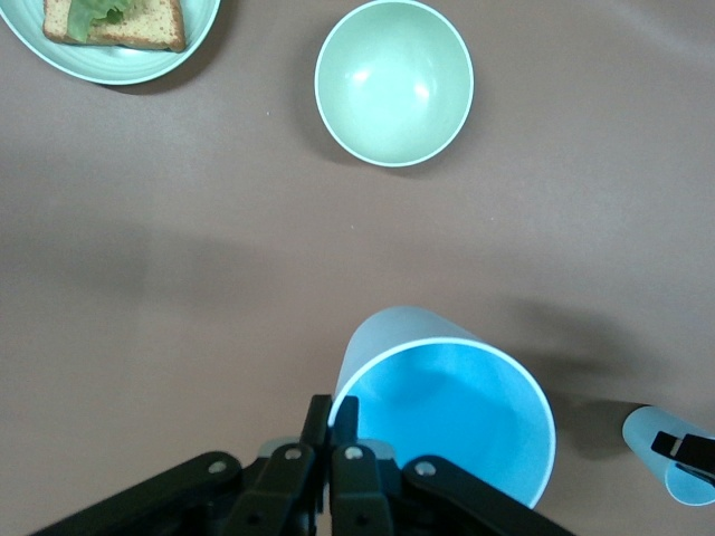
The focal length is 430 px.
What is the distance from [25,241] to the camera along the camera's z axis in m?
0.425

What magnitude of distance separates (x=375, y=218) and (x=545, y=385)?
0.893 feet

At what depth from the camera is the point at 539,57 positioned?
419 millimetres

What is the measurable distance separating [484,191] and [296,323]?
238 mm

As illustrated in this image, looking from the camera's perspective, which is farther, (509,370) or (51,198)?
(51,198)

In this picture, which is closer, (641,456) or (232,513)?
(232,513)

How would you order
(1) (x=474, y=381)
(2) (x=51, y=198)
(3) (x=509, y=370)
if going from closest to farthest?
(3) (x=509, y=370) < (1) (x=474, y=381) < (2) (x=51, y=198)

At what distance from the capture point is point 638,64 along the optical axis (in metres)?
0.426

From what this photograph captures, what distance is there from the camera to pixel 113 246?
43.1cm

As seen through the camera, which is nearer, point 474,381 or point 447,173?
point 474,381

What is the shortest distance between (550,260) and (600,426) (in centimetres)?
21.3

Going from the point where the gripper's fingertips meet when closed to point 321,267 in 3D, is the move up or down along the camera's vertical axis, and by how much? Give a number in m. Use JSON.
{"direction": "up", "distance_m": 0.068}

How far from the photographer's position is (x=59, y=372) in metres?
0.453

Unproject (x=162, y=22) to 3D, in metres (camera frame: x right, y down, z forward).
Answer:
(-0.173, -0.217, 0.373)

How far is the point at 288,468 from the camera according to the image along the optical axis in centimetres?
11.1

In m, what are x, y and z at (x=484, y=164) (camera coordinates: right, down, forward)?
(0.125, -0.109, 0.437)

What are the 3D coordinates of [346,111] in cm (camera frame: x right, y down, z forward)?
(-1.3, -15.0, 40.1)

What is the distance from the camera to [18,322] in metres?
0.440

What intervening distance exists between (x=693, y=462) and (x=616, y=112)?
1.122 ft

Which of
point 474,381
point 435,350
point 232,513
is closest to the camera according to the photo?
point 232,513

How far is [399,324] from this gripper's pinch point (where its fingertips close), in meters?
0.050

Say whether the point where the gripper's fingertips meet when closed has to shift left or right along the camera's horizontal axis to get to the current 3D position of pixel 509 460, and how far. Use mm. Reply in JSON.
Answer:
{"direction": "right", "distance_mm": 67}

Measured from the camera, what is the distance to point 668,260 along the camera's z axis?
1.538 feet

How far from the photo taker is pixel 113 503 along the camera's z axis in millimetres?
96

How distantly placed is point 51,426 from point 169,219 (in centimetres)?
26.4

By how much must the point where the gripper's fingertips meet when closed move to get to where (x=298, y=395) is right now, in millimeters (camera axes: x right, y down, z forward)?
(-58, 72, 309)

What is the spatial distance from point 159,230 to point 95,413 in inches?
8.47
